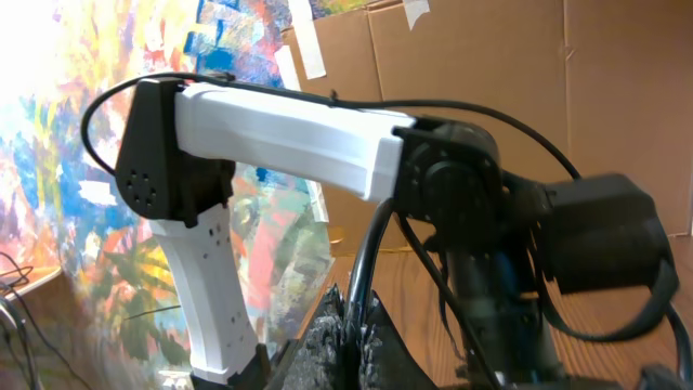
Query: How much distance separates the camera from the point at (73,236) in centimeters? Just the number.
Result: 127.5
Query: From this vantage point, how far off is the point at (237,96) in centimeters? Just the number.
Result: 24.8
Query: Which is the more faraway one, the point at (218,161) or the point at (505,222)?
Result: point at (218,161)
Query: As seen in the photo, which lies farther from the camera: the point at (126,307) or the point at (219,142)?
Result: point at (126,307)
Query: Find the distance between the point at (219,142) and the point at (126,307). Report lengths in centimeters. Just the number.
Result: 136.8
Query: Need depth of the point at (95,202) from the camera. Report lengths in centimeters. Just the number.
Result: 119.0
